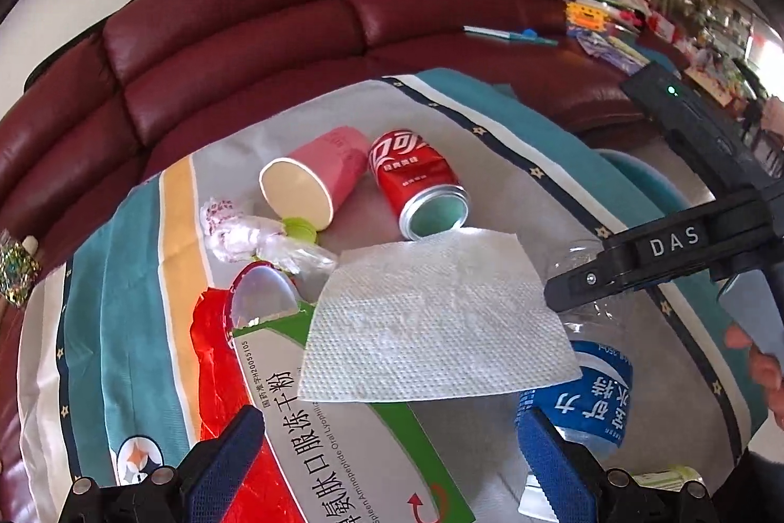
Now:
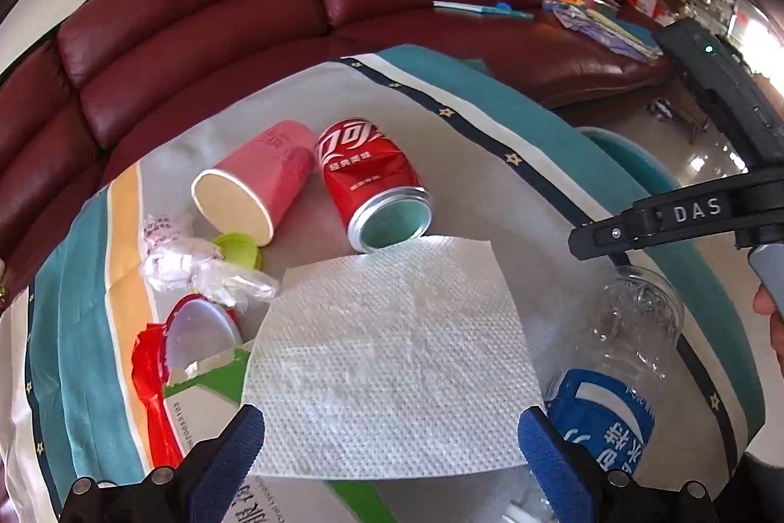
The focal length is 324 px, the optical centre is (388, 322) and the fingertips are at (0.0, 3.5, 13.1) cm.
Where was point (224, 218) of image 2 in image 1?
[286, 204]
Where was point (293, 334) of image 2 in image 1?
[353, 292]
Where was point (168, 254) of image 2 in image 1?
[236, 229]
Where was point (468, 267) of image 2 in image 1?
[499, 250]
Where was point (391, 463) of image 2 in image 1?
[439, 385]
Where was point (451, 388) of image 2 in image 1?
[489, 327]
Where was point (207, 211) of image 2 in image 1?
[270, 197]
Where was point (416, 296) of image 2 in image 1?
[457, 265]
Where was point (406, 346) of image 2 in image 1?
[450, 297]
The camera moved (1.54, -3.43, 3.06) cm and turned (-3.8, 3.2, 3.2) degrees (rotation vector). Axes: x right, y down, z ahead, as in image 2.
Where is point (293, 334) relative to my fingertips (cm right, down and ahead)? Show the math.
Same point in image 1: (353, 292)
Lens distortion: small
Corrected for the turn = (353, 292) rotated by (3.8, -3.2, -3.2) degrees = (332, 272)
Parallax in y = 272 − 334 = -62 px
Pixels from centre = 272 − 322 = -50 px
Depth = (focal length × move down − pixels from centre × move ahead) ÷ parallax = (324 × (-3.43) − (-50) × 3.06) ÷ (-62) = (-1111.32 − (-153)) ÷ (-62) = -958.32 ÷ (-62) = 15.5 cm
Right of the camera ≈ -4.7 cm
Down from the camera ≈ 0.6 cm
From the fingertips = (right, down, depth) − fingertips = (-4.7, 0.6, 15.5) − (0.0, 3.5, 13.1) = (-4.7, -2.9, 2.4) cm
Would the fingertips close on that exact spot? no
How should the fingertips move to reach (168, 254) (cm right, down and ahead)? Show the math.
Same point in image 1: (236, 229)
Lens distortion: significant, but it mostly cancels in the depth
Corrected for the turn = (236, 229) rotated by (3.8, -3.2, -3.2) degrees = (204, 212)
Parallax in y = 212 − 254 = -42 px
Pixels from centre = 212 − 322 = -110 px
Depth = (focal length × move down − pixels from centre × move ahead) ÷ parallax = (324 × (-3.43) − (-110) × 3.06) ÷ (-42) = (-1111.32 − (-336.6)) ÷ (-42) = -774.72 ÷ (-42) = 18.4 cm
Right of the camera ≈ -15.2 cm
Down from the camera ≈ -4.7 cm
From the fingertips = (right, down, depth) − fingertips = (-15.2, -4.7, 18.4) − (0.0, 3.5, 13.1) = (-15.2, -8.2, 5.3) cm
Would the fingertips close on that exact spot? no
